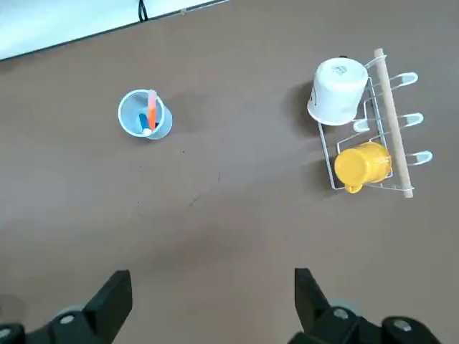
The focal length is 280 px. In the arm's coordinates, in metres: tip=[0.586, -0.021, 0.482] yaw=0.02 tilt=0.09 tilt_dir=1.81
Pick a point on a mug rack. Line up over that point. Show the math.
Mug rack: at (383, 89)
Going straight down, the gripper lands at: (231, 192)
Error right in the image ≈ 0.255 m
Error up in the image ≈ 0.184 m
Image right, in the arm's axes = (cos(yaw), sin(yaw)) = (cos(0.02), sin(0.02)) = (1.000, 0.020)
Image up, in the arm's axes = (-sin(yaw), cos(yaw)) = (-0.020, 1.000)
Move = error right × image right + error up × image up = 0.255 × (1.000, 0.020) + 0.184 × (-0.020, 1.000) = (0.251, 0.189) m
Target = tip + move = (0.586, -0.021) + (0.251, 0.189) = (0.837, 0.168) m
Distance to move = √(0.251² + 0.189²) = 0.314 m
Lined up before the move (within 0.02 m)? 0.314 ≥ 0.02, so no
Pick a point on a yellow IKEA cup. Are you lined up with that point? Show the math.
Yellow IKEA cup: at (363, 164)
Going straight down, the gripper lands at: (231, 192)
Error right in the image ≈ 0.223 m
Error up in the image ≈ 0.060 m
Image right, in the arm's axes = (cos(yaw), sin(yaw)) = (cos(0.02), sin(0.02)) = (1.000, 0.020)
Image up, in the arm's axes = (-sin(yaw), cos(yaw)) = (-0.020, 1.000)
Move = error right × image right + error up × image up = 0.223 × (1.000, 0.020) + 0.060 × (-0.020, 1.000) = (0.222, 0.064) m
Target = tip + move = (0.586, -0.021) + (0.222, 0.064) = (0.808, 0.043) m
Distance to move = √(0.222² + 0.064²) = 0.231 m
Lined up (within 0.02 m)? 0.231 ≥ 0.02, so no
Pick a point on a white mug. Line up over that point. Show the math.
White mug: at (341, 77)
Going straight down, the gripper lands at: (231, 192)
Error right in the image ≈ 0.192 m
Error up in the image ≈ 0.209 m
Image right, in the arm's axes = (cos(yaw), sin(yaw)) = (cos(0.02), sin(0.02)) = (1.000, 0.020)
Image up, in the arm's axes = (-sin(yaw), cos(yaw)) = (-0.020, 1.000)
Move = error right × image right + error up × image up = 0.192 × (1.000, 0.020) + 0.209 × (-0.020, 1.000) = (0.188, 0.213) m
Target = tip + move = (0.586, -0.021) + (0.188, 0.213) = (0.774, 0.192) m
Distance to move = √(0.188² + 0.213²) = 0.284 m
Lined up before the move (within 0.02 m)? 0.284 ≥ 0.02, so no
